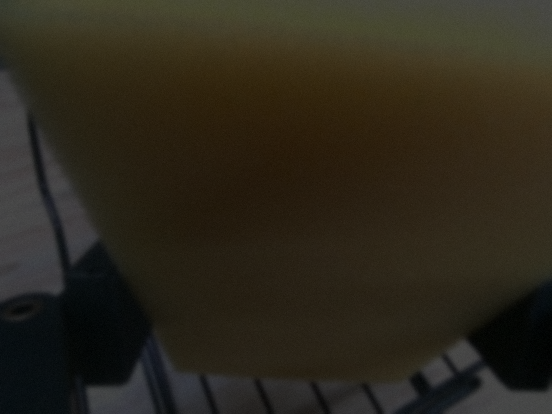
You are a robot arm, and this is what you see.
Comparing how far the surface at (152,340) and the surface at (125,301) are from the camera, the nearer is the surface at (125,301).
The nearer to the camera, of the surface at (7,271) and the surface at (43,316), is the surface at (43,316).
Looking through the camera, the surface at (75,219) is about 21 centimeters away.
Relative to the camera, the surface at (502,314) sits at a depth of 8 centimeters.
